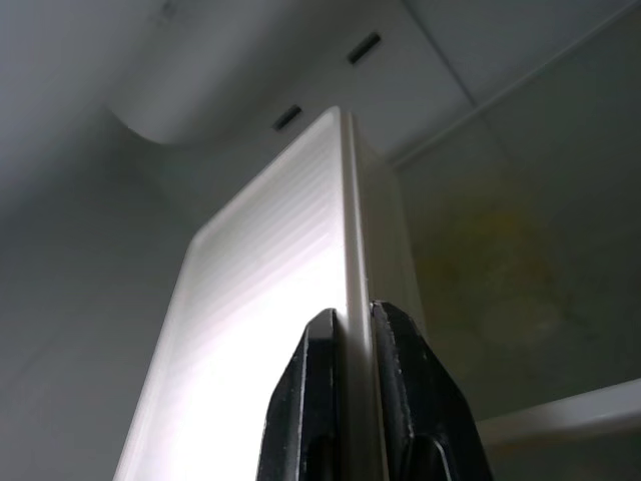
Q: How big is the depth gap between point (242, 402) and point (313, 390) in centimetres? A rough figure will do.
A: approx. 7 centimetres
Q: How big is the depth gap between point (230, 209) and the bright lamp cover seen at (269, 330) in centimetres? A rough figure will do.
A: approx. 11 centimetres
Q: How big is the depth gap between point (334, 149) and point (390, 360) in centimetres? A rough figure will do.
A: approx. 9 centimetres
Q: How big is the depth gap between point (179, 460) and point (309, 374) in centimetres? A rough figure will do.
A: approx. 7 centimetres
